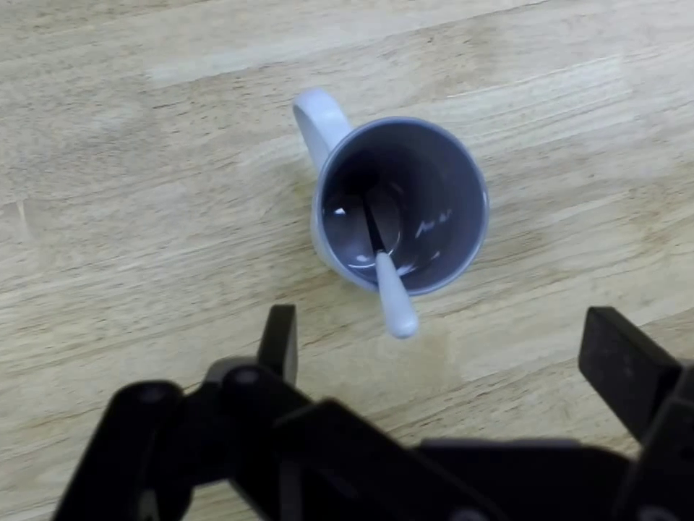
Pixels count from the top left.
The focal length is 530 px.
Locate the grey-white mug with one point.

(452, 210)

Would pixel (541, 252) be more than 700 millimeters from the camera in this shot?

no

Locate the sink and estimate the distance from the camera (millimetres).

I can't find the sink in this picture.

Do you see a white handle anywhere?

yes

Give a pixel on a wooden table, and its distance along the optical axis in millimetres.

(95, 239), 348 millimeters

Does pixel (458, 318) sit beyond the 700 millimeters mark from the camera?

no

